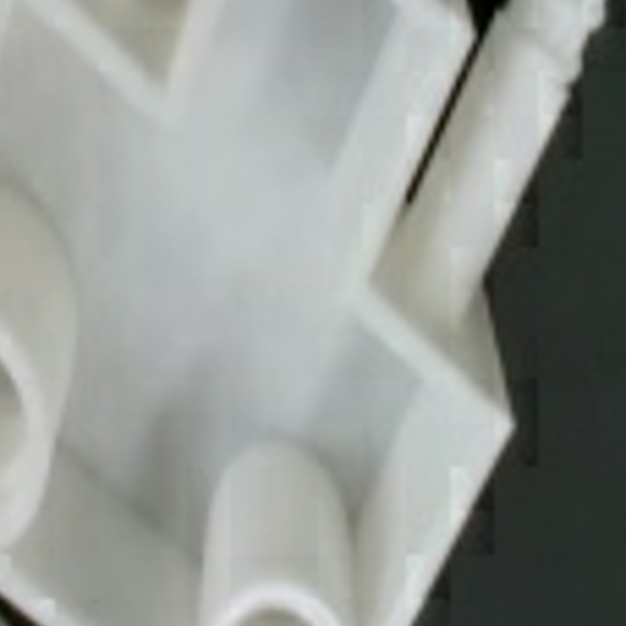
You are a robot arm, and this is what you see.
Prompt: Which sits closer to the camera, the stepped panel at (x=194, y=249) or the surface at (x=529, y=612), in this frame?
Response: the stepped panel at (x=194, y=249)

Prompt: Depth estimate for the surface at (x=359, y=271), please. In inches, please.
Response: 5.8 in

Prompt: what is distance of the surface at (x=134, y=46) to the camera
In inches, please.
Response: 5.5 in

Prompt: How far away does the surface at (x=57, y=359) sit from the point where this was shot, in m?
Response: 0.166 m

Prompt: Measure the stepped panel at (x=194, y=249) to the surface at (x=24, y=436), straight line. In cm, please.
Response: 4.0 cm

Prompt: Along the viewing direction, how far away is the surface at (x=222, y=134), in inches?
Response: 6.7 in

